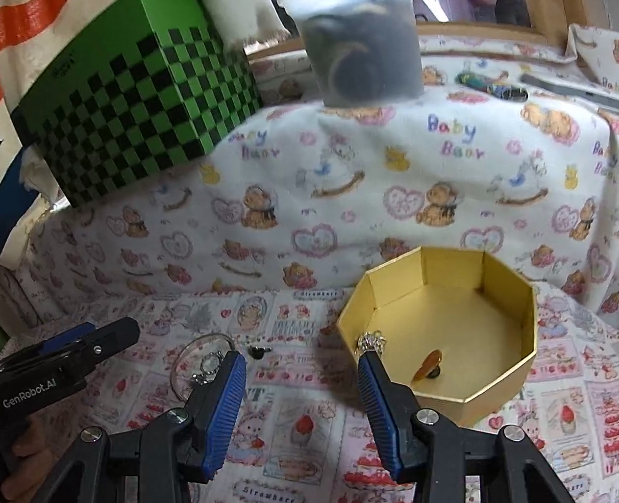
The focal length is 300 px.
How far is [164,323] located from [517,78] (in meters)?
0.419

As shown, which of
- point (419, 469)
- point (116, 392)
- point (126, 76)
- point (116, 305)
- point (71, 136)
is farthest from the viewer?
point (116, 305)

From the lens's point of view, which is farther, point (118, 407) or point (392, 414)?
point (118, 407)

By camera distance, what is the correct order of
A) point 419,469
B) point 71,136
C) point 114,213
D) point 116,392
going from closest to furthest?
point 419,469
point 71,136
point 116,392
point 114,213

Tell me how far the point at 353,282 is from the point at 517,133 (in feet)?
0.579

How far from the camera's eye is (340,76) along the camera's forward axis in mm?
174

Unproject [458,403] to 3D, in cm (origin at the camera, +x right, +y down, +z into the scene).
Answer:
(6.9, 6.7, 11.2)

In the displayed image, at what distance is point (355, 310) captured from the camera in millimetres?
197

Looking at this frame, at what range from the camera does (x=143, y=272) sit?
0.298 meters

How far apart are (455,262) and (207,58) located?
0.777 ft

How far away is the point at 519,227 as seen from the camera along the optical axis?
18.6 centimetres

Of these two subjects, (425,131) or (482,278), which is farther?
(482,278)

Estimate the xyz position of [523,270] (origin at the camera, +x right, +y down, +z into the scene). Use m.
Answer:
(0.182, 0.012, 0.209)

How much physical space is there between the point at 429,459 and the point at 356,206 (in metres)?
0.175

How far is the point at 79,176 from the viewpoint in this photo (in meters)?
0.201

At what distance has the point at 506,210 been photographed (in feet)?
0.591

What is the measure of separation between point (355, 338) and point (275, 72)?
0.819 ft

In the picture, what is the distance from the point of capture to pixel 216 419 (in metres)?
0.073

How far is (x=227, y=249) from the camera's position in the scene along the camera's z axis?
0.846 ft

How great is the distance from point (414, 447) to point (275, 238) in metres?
0.193

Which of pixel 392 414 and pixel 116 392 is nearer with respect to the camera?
pixel 392 414

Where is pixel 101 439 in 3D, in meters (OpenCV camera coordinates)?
(-0.056, 0.049, 0.055)

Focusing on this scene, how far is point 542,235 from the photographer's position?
181mm
